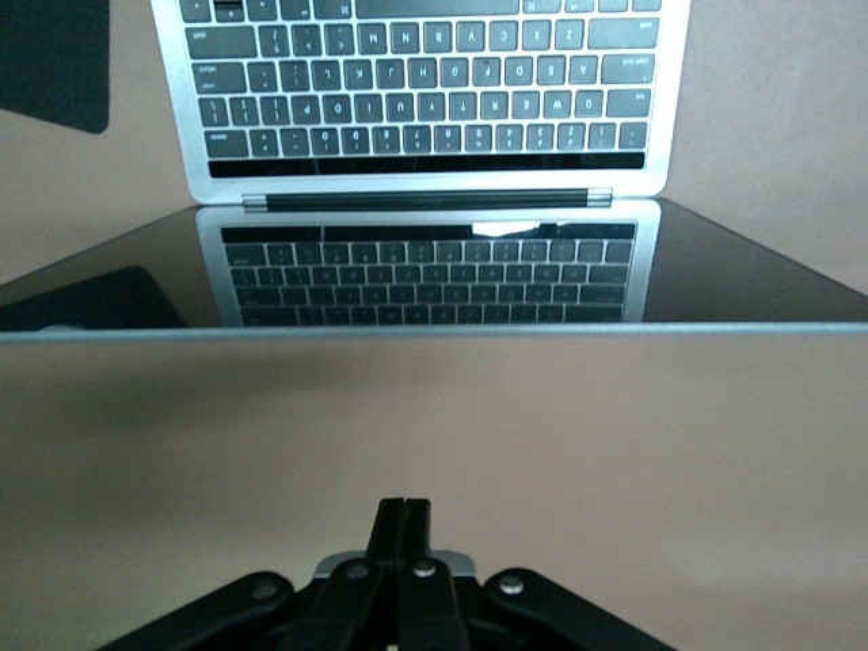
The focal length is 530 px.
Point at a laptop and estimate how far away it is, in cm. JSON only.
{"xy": [411, 162], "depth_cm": 32.6}
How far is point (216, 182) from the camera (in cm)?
33.3
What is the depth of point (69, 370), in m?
0.391
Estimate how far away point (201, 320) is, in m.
0.179
